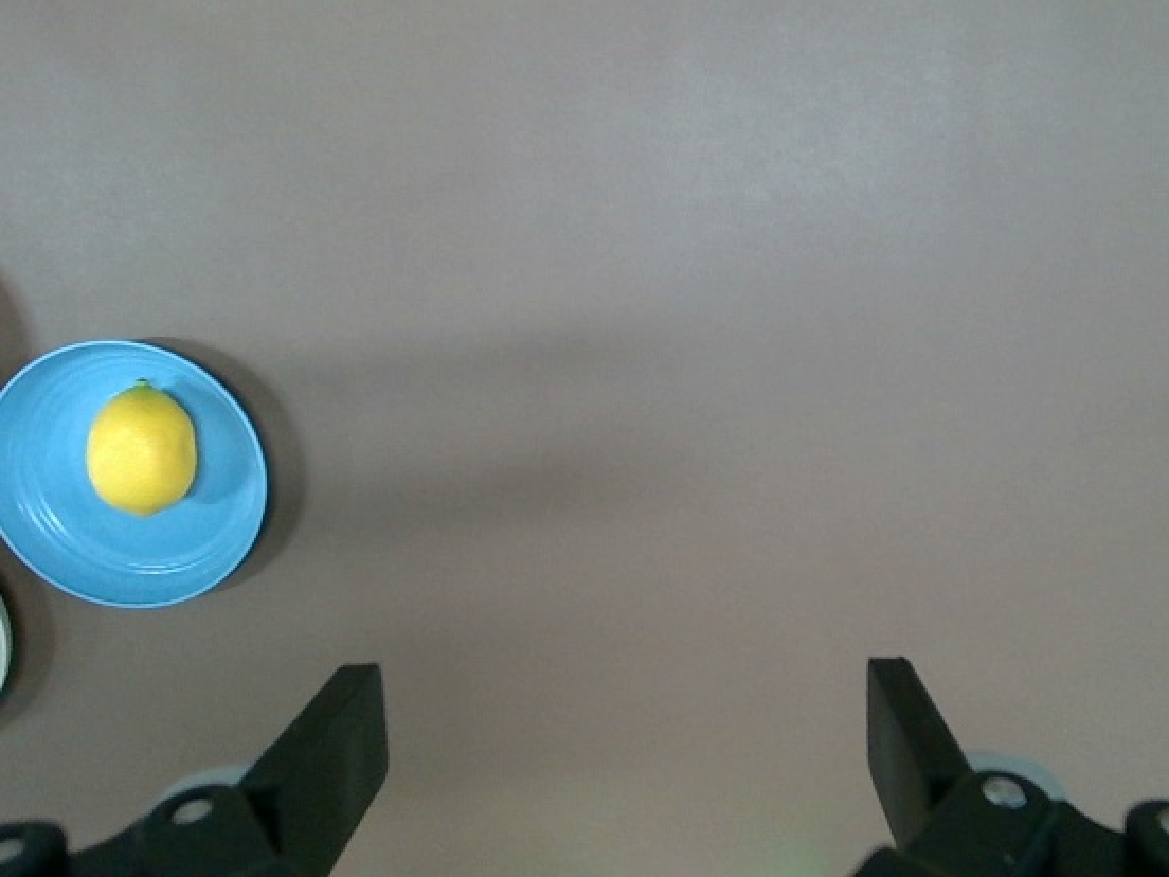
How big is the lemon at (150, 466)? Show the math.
Actual span ≈ 8.0 cm
Edge pixels: (110, 399), (172, 503)
Apparent span = √((172 - 110)² + (503 - 399)²) = 121 px
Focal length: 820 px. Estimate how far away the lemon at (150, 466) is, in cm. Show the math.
Depth = focal length × actual span / apparent span = 820 × 8.0 / 121 = 54.2 cm
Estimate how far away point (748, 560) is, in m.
0.627
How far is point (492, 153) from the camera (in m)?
0.570
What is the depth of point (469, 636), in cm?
63.2
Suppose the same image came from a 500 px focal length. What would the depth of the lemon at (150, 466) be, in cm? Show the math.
Depth = focal length × actual span / apparent span = 500 × 8.0 / 121 = 33.1 cm
